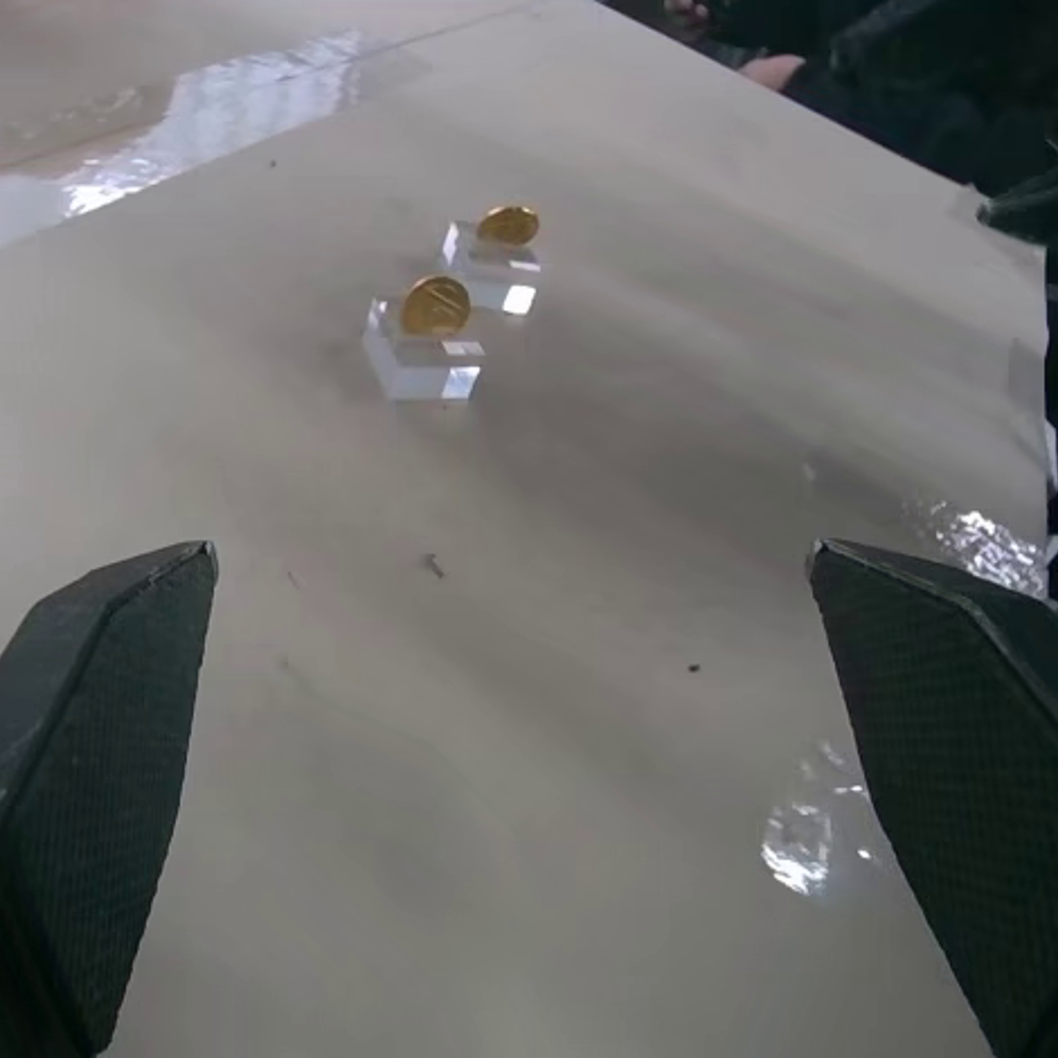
the gold coin seen at (x=440, y=305) width (real): 20 millimetres.
camera-to-gold coin seen at (x=440, y=305) distance: 269 millimetres.
